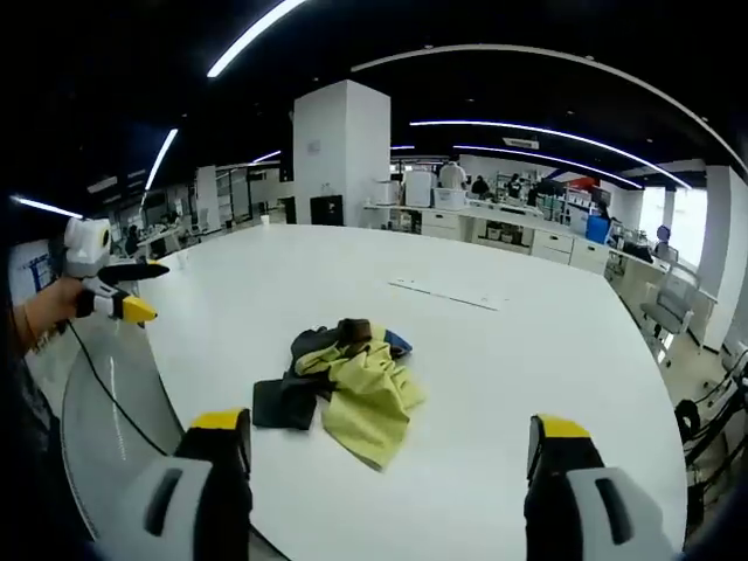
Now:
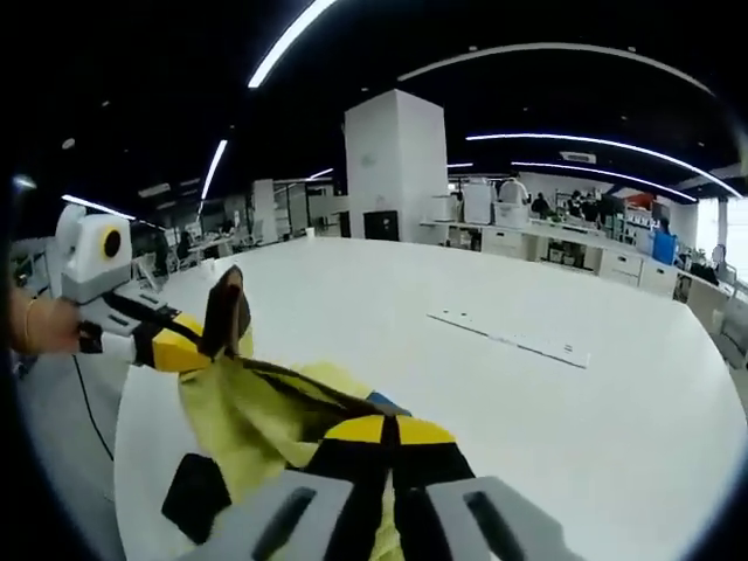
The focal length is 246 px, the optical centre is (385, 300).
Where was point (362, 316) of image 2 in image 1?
[342, 285]
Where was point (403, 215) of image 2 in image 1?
[348, 199]
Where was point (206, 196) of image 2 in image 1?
[150, 187]
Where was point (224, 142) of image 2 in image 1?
[174, 131]
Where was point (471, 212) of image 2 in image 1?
[412, 196]
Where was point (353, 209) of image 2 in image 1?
[299, 195]
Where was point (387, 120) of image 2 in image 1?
[336, 109]
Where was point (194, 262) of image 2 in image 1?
[143, 256]
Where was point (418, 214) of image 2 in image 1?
[362, 198]
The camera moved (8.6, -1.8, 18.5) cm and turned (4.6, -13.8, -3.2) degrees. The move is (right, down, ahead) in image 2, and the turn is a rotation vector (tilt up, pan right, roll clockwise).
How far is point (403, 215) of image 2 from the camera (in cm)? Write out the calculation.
In image 1: (348, 199)
Lens distortion: too large to triangulate
Estimated depth ≈ 247.0 cm
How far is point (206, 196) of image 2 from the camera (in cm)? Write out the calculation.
In image 1: (150, 187)
Lens distortion: too large to triangulate
Estimated depth ≈ 463.0 cm
